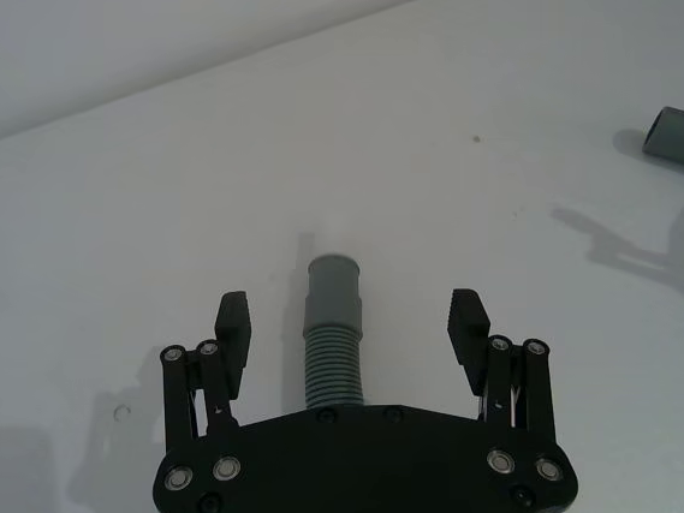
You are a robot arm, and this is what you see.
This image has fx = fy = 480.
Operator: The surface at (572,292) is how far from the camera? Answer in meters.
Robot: approx. 0.250 meters
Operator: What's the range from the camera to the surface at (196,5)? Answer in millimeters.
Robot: approx. 345 millimeters
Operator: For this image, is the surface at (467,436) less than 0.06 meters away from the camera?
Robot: no
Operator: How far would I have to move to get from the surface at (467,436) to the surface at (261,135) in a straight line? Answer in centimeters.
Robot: approx. 25.2 centimeters
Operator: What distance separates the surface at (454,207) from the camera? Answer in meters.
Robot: approx. 0.276 meters
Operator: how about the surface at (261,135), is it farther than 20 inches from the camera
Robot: no
